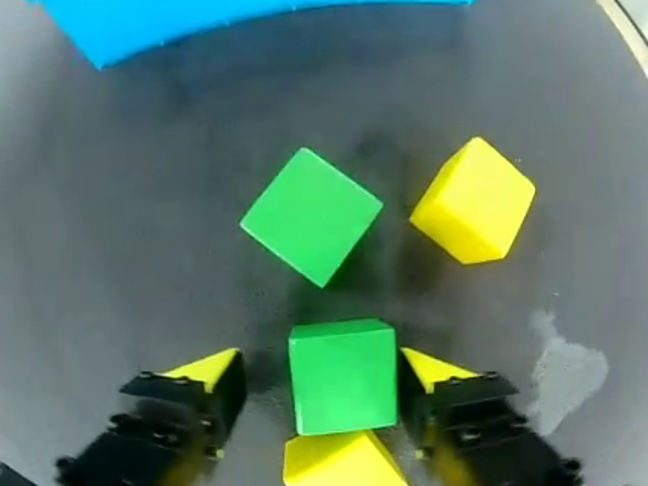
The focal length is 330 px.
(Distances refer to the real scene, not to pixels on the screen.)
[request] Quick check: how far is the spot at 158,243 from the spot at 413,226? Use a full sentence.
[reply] The distance separating the spot at 158,243 and the spot at 413,226 is roughly 9.6cm.
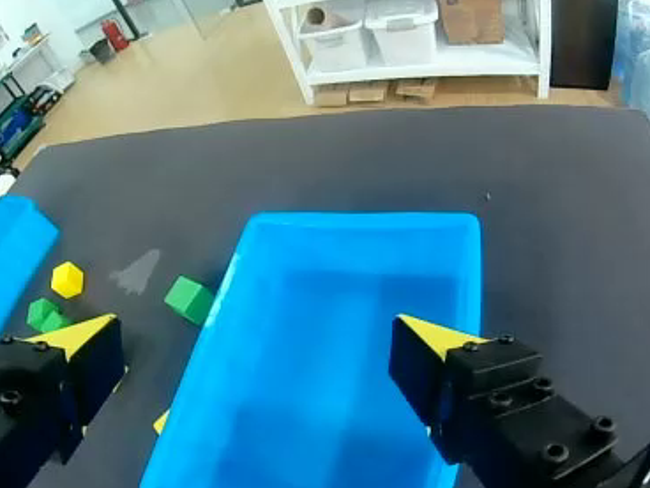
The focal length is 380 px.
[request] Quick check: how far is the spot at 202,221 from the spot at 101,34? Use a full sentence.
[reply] The distance separating the spot at 202,221 and the spot at 101,34 is roughly 482.6cm.
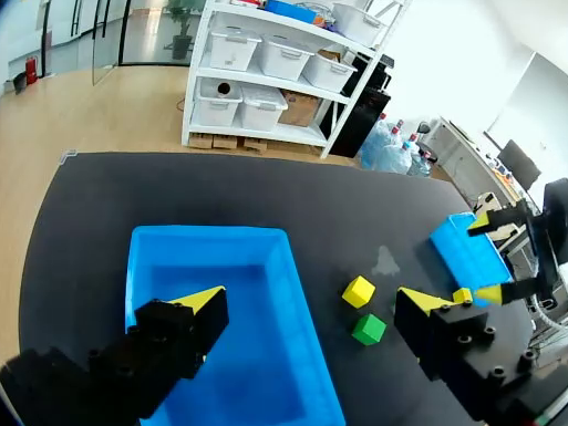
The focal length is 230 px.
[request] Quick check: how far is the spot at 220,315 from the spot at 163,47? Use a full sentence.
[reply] The distance separating the spot at 220,315 and the spot at 163,47 is roughly 319.7cm.
